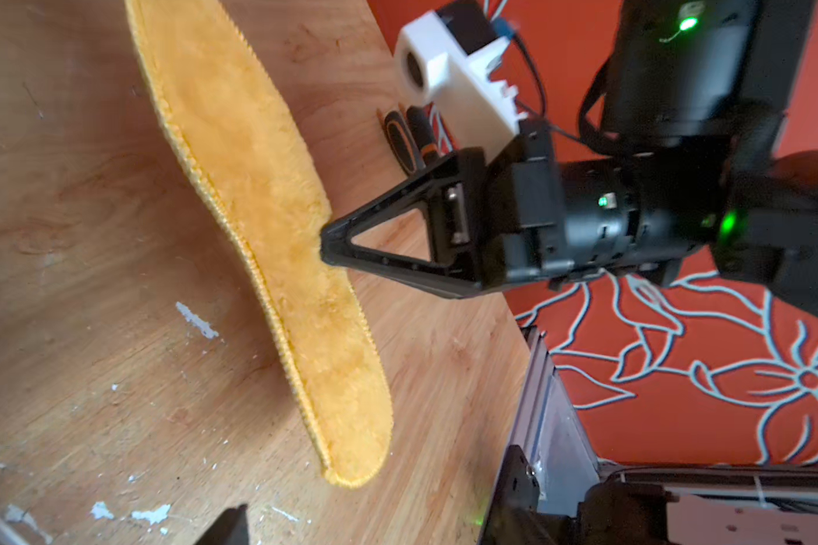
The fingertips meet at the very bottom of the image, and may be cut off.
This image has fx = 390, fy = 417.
the amber-yellow insole L/R of the fingertips: Left
remaining stroke from the fingertips to the amber-yellow insole: 0.123 metres
Image up/down needed from the gripper axis for the amber-yellow insole: Up
